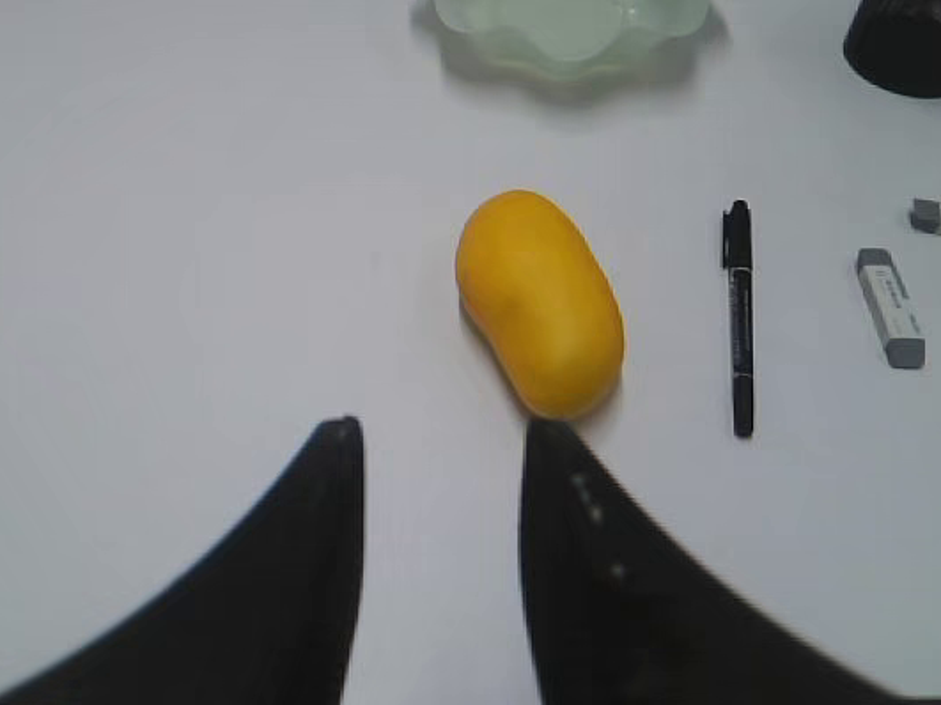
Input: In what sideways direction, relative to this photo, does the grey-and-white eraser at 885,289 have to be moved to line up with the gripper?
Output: left
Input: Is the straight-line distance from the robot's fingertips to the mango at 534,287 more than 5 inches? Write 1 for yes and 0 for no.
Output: 1
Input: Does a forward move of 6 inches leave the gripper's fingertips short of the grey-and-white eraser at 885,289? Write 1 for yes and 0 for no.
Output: 1
